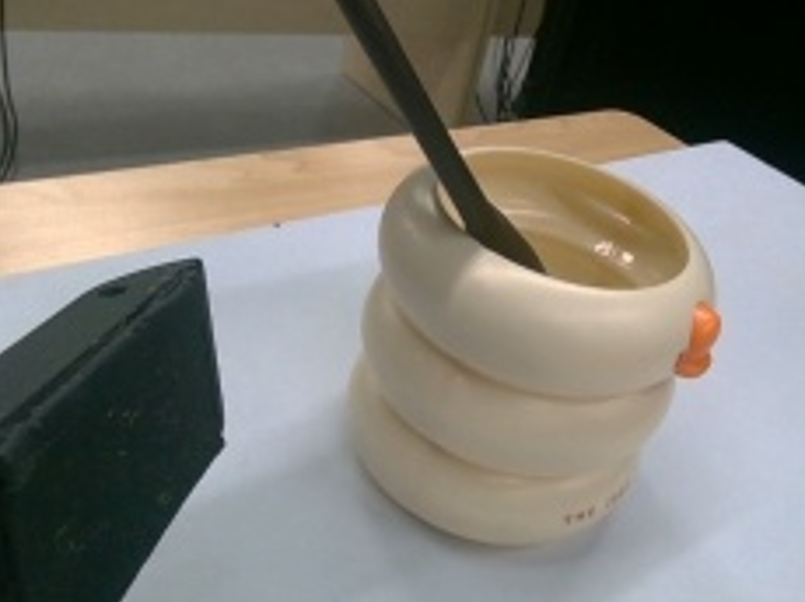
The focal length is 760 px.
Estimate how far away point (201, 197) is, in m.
0.397
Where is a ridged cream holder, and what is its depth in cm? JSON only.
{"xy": [519, 369], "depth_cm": 19.8}
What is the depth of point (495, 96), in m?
1.959
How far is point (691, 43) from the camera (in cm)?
139.7
